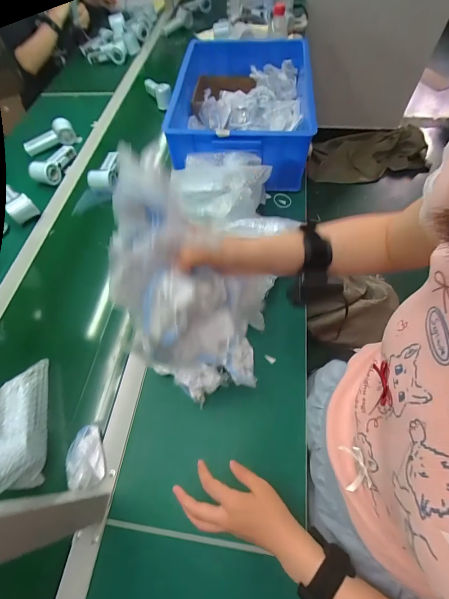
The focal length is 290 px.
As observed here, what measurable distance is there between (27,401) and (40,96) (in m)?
1.202

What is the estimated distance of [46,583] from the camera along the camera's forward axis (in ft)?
1.994

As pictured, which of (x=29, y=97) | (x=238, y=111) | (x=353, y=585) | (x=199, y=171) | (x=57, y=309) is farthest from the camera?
(x=29, y=97)

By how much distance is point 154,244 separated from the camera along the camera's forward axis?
287mm

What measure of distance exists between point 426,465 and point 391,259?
0.257 meters

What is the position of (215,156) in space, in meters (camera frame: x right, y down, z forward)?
(-0.020, -0.310, 0.633)

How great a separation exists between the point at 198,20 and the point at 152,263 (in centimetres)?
141.4

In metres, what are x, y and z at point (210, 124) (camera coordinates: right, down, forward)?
(-0.038, -0.490, 0.813)

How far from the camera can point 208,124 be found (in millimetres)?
812

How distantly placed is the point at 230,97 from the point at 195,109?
0.101 metres

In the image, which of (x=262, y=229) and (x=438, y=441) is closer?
(x=438, y=441)

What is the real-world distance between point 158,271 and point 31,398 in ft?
1.258

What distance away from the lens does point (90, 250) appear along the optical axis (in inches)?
36.02

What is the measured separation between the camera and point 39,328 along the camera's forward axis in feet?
3.035

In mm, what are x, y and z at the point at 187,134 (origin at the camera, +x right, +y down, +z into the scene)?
(-81, -363, 643)

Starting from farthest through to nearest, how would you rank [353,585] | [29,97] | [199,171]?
[29,97], [199,171], [353,585]

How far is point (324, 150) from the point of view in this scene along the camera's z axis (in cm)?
188.4

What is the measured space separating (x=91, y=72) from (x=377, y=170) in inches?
72.25

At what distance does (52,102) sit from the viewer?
1144 millimetres

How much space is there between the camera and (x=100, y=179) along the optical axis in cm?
77.7

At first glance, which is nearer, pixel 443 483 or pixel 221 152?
pixel 443 483

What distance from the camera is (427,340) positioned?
0.191 metres
